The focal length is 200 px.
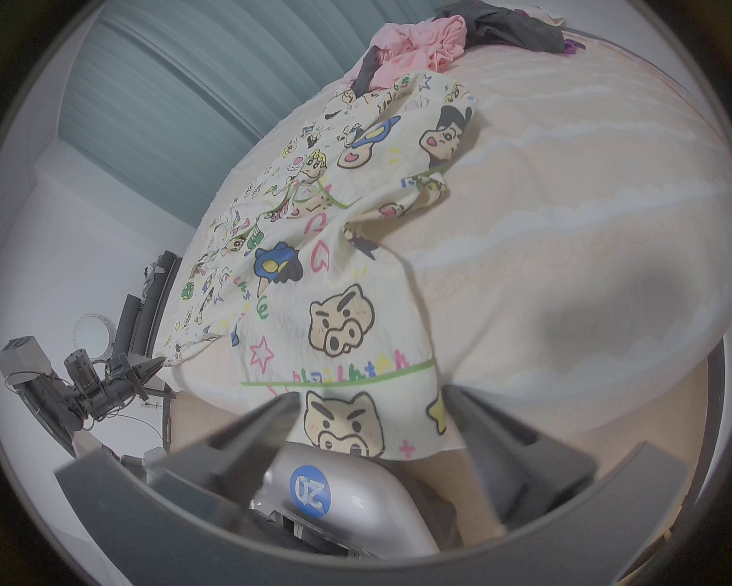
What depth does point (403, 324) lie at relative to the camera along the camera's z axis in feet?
0.300

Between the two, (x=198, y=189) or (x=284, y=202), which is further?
(x=198, y=189)

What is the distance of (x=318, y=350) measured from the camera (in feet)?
0.357

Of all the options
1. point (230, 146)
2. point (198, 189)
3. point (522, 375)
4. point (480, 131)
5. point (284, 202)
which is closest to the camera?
point (522, 375)

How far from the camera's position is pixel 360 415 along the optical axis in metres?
0.088

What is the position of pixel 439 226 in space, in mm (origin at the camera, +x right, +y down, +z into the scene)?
(43, -39, 108)

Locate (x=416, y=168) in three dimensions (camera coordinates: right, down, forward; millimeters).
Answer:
(34, -83, 115)

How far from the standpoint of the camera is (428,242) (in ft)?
0.352

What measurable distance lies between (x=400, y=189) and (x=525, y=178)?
0.262 feet

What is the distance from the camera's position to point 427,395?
7.8 cm

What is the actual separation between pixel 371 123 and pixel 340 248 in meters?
0.200

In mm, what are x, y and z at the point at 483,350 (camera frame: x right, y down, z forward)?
(51, 25, 76)

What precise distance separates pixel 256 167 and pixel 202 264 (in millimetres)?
400

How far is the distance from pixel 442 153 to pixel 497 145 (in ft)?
0.151

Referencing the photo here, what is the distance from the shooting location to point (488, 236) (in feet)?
0.300

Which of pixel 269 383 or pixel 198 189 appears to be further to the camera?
pixel 198 189

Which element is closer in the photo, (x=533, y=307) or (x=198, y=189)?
(x=533, y=307)

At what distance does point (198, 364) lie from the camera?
0.725 ft

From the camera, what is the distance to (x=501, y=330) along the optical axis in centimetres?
7.5

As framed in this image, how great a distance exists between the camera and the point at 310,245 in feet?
0.451

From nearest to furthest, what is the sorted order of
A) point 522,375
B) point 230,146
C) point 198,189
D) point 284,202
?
point 522,375 → point 284,202 → point 230,146 → point 198,189

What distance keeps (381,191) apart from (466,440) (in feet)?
0.454

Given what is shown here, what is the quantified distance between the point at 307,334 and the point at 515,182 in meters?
0.159
